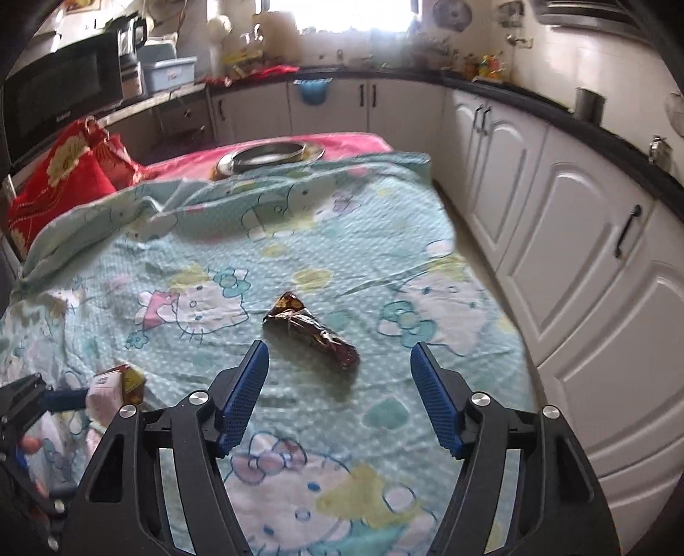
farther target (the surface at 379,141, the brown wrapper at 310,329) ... the surface at 379,141
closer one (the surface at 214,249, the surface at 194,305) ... the surface at 194,305
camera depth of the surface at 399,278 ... 221 millimeters
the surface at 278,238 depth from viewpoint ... 262 millimeters
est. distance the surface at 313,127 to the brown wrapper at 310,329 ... 1354 millimeters
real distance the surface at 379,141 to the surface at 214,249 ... 440 millimeters
